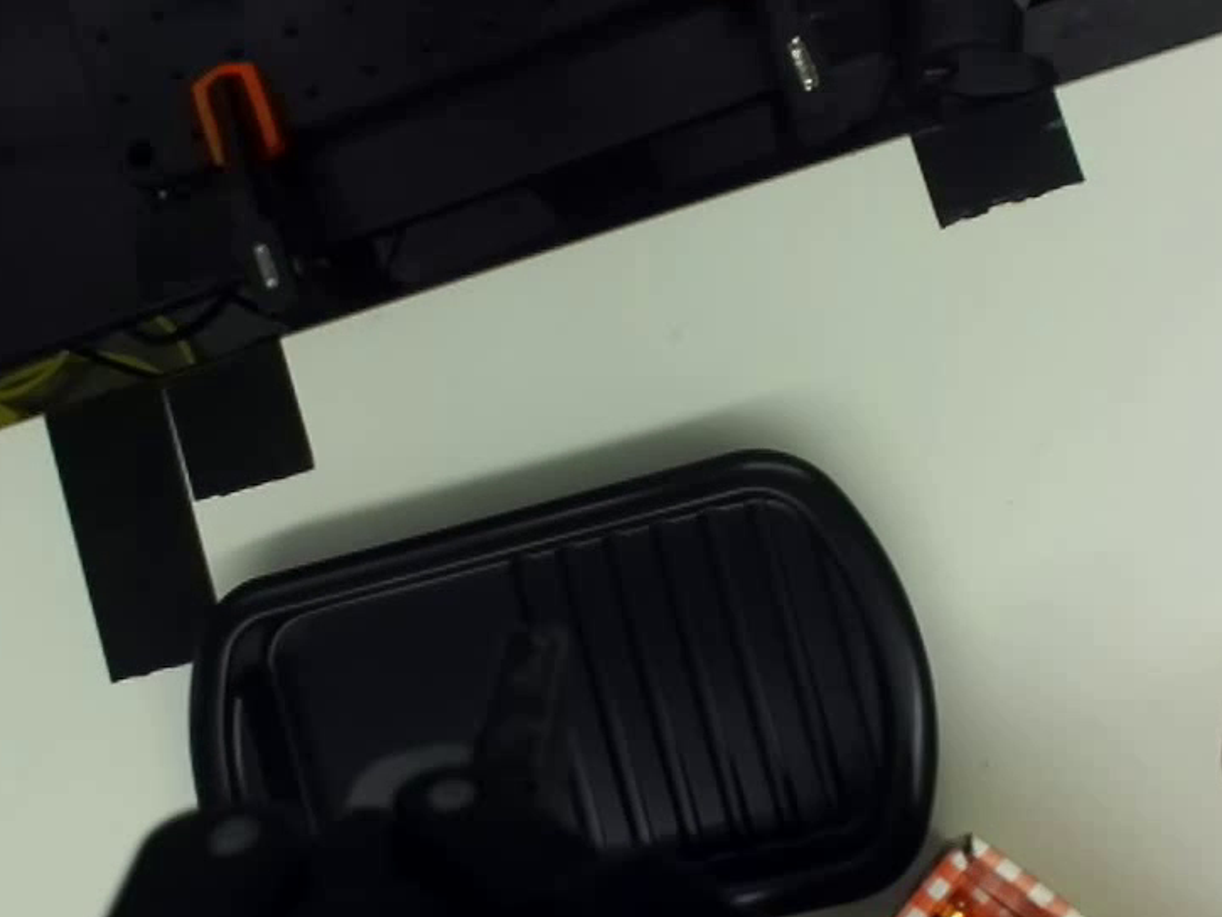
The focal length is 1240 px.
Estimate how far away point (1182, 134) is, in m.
0.427
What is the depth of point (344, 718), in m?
0.469
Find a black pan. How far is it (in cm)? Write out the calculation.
Position in the image: (717, 698)
Edge pixels: (246, 581), (934, 715)
Apparent size = √((934 - 246)² + (715 - 581)²) = 701 px
Real size ≈ 25.0 cm
Depth = focal length · real size / apparent size = 1240 · 25.0 / 701 = 44.2 cm
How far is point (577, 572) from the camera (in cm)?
45.3
